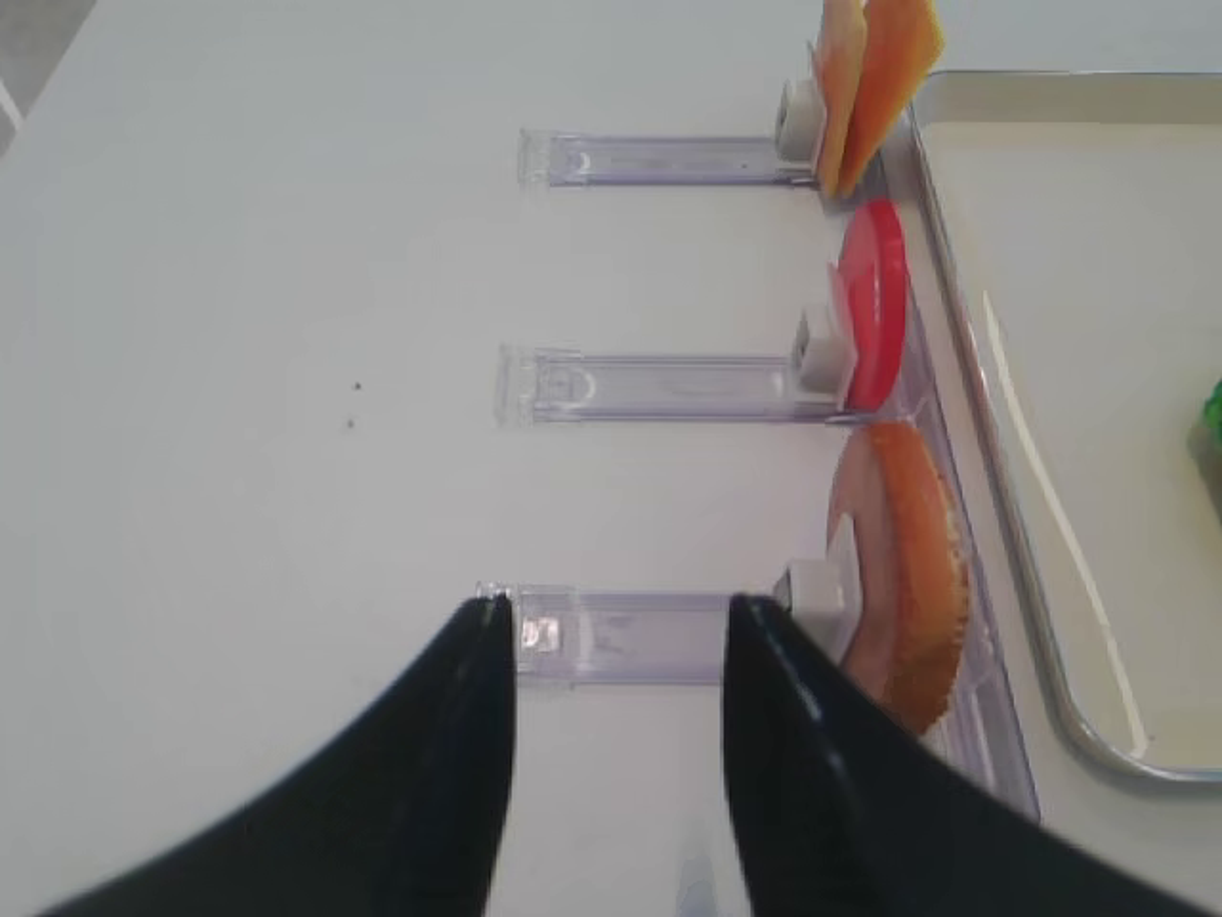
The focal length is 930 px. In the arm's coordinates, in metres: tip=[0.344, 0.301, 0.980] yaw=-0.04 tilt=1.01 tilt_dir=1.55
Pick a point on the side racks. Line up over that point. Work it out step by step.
Side racks: pixel (659, 383)
Spot straight below the gripper: (641, 906)
Offset right in the image ≈ 0.015 m
Offset up in the image ≈ 0.200 m
Image right, in the arm's axes = (cos(yaw), sin(yaw)) = (cos(-0.04), sin(-0.04)) = (0.999, -0.040)
Image up, in the arm's axes = (-sin(yaw), cos(yaw)) = (0.040, 0.999)
Move = offset right × image right + offset up × image up = 0.015 × (0.999, -0.040) + 0.200 × (0.040, 0.999) = (0.023, 0.199) m
New position = tip + move = (0.344, 0.301) + (0.023, 0.199) = (0.367, 0.500) m
Distance to move = √(0.023² + 0.199²) = 0.200 m
Lined up already (within 0.02 m)? 0.200 ≥ 0.02, so no
